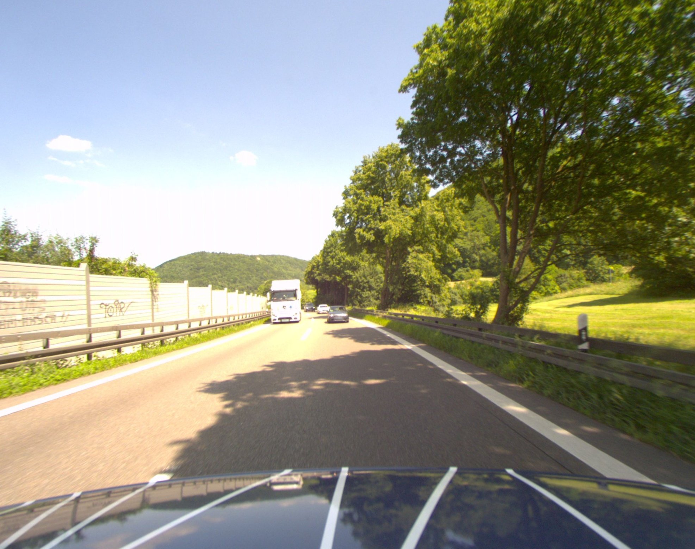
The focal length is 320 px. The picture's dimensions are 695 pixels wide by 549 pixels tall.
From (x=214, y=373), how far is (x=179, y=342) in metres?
7.70

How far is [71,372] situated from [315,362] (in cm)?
639

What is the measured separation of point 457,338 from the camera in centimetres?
998

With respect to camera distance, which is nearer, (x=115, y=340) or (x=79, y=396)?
(x=79, y=396)

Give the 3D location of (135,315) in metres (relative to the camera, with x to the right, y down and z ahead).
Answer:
(-9.20, 1.80, 13.72)

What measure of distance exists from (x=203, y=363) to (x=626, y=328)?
2066cm

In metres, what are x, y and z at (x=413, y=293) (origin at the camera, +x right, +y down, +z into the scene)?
(6.62, 1.92, 31.90)

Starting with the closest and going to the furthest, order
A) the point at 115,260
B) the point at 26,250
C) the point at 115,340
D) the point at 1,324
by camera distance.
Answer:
1. the point at 1,324
2. the point at 115,340
3. the point at 26,250
4. the point at 115,260

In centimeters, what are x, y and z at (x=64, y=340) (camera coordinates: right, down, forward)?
(-748, 175, 826)

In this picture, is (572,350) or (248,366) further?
(248,366)

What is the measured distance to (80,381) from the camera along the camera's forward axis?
7722 millimetres

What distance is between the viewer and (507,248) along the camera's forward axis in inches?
492

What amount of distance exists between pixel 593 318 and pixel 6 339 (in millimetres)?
32053

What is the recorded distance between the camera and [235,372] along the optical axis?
819cm

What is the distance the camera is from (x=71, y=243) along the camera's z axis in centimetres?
1353

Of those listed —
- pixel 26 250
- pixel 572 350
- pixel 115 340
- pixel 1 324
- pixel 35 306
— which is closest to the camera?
pixel 572 350

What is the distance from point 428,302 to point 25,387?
31547 mm

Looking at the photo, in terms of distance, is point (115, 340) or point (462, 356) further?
point (115, 340)

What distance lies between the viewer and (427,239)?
32.1 m

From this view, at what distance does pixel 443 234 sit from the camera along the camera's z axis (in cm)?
3449

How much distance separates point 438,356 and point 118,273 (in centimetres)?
1458

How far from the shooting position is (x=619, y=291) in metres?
37.4

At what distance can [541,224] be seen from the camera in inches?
537
